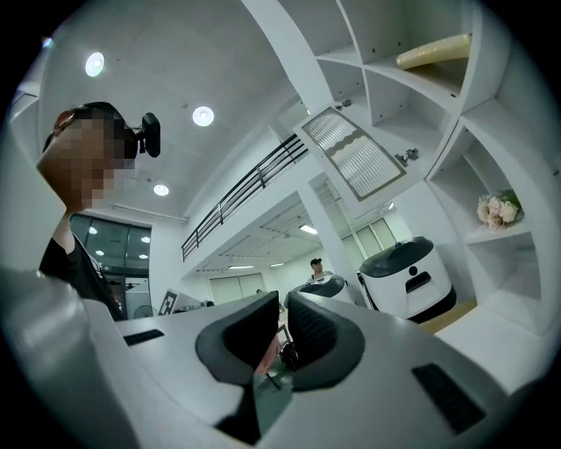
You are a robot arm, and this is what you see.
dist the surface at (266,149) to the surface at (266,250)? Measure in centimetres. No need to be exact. 332 cm
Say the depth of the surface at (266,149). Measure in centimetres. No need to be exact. 329 cm
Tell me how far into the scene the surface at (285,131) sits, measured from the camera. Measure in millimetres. 3607 mm
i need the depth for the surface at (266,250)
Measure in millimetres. 4747 mm
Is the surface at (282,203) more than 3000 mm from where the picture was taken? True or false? False
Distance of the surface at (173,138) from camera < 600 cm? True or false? True
